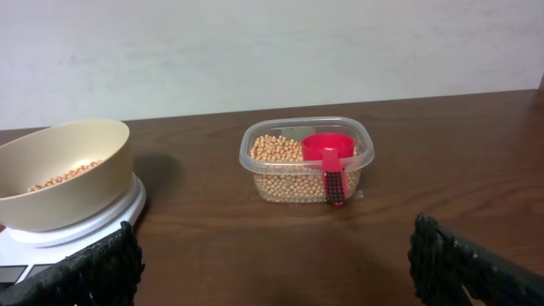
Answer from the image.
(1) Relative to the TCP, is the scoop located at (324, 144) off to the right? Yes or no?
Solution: yes
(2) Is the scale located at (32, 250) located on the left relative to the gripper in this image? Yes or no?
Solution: yes
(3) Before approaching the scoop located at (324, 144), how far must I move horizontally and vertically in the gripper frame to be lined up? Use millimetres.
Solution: right: 68 mm and down: 67 mm
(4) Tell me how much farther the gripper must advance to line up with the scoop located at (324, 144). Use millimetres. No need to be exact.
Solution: approx. 255 mm
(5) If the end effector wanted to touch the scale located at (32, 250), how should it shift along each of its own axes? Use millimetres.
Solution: left: 259 mm, down: 150 mm and forward: 152 mm
